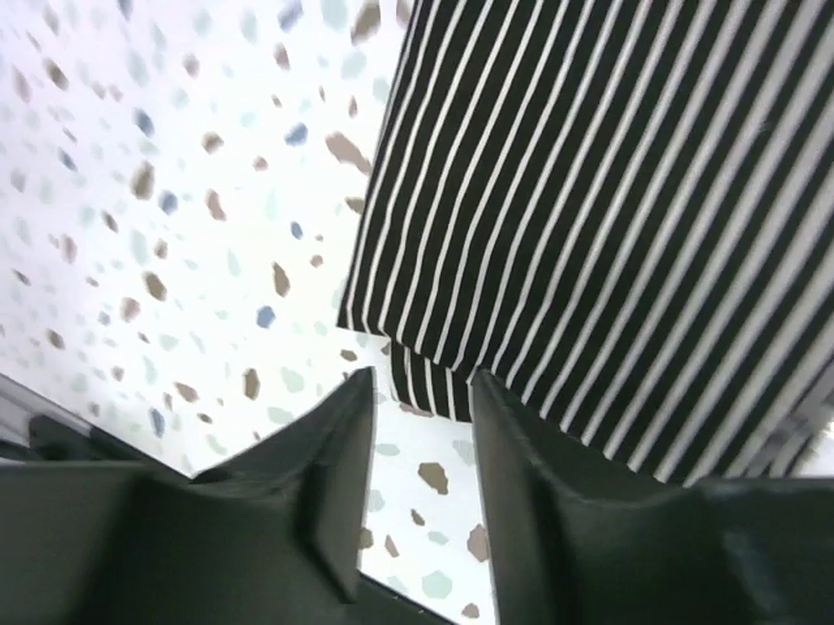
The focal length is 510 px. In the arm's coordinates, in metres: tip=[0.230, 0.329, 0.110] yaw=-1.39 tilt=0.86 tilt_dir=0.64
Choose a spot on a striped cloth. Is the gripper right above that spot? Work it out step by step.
Striped cloth: at (597, 224)
Going straight down, the gripper lands at: (508, 342)
Gap right in the picture ≈ 0.035 m
Gap up in the picture ≈ 0.048 m
Picture right, in the arm's axes = (cos(yaw), sin(yaw)) = (cos(-1.39), sin(-1.39)) = (0.180, -0.984)
Picture up, in the arm's axes = (-sin(yaw), cos(yaw)) = (0.984, 0.180)
Move = gap right * picture right + gap up * picture up = 0.035 * (0.180, -0.984) + 0.048 * (0.984, 0.180) = (0.054, -0.026) m
New position = tip + move = (0.230, 0.329) + (0.054, -0.026) = (0.284, 0.303) m
Distance to move = sqrt(0.054^2 + (-0.026)^2) = 0.060 m
Lined up (within 0.02 m)? 0.060 >= 0.02, so no
